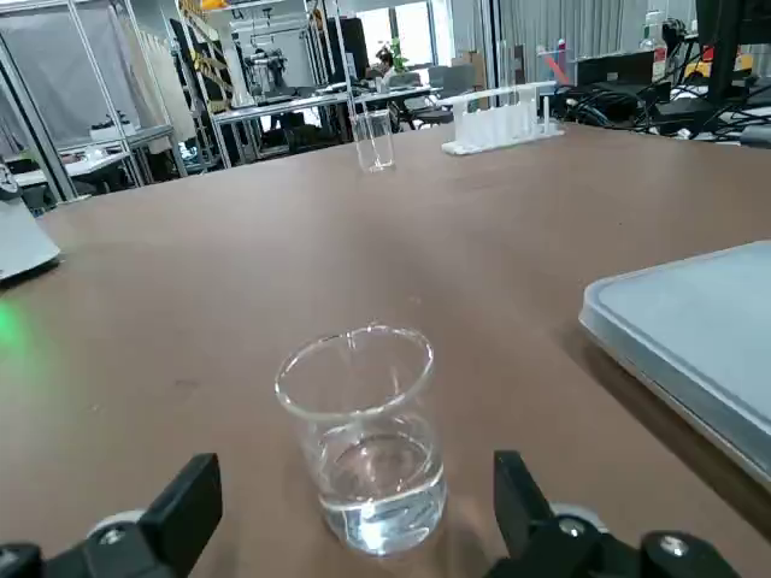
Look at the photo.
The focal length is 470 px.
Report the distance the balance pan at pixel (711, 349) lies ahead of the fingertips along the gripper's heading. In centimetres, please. 4.6 centimetres
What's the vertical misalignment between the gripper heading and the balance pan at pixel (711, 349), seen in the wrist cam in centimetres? Up by 2.4 centimetres
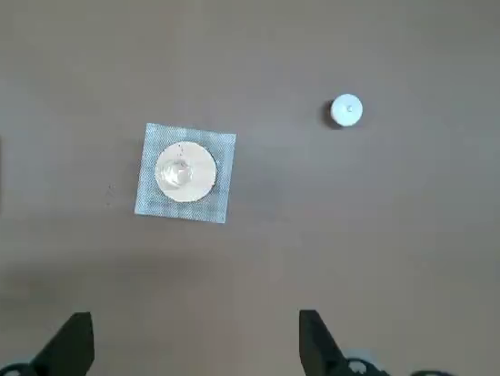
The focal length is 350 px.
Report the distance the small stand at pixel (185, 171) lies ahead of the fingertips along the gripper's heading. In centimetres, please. 33.2 centimetres
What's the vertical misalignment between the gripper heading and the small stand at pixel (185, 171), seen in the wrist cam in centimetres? Up by 4.1 centimetres
